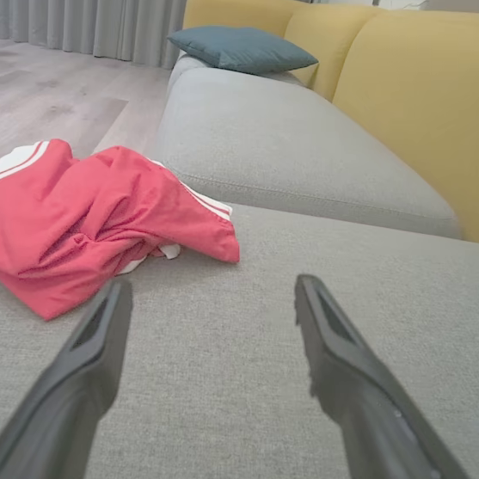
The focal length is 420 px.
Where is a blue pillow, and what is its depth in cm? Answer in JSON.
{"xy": [247, 51], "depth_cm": 161.5}
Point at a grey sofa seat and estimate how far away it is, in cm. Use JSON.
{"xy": [258, 143], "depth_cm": 76.3}
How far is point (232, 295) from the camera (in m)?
0.324
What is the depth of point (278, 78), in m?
1.691
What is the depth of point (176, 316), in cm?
29.4
